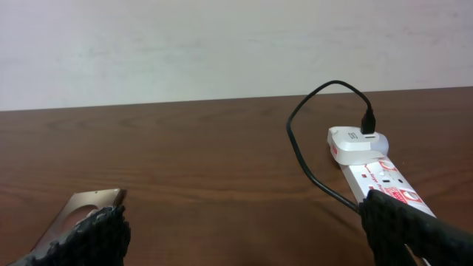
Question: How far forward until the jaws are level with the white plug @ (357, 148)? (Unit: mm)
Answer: About 205 millimeters

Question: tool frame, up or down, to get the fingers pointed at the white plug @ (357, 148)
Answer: Down

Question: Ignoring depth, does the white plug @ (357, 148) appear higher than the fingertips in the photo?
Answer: Yes

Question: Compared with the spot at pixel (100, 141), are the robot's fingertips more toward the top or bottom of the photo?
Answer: Bottom

